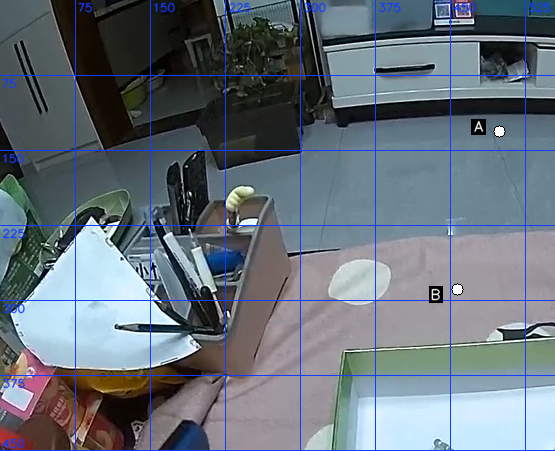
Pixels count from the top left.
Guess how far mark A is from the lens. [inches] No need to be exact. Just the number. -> 61
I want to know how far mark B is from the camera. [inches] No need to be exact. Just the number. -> 17
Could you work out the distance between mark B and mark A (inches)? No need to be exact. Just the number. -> 55
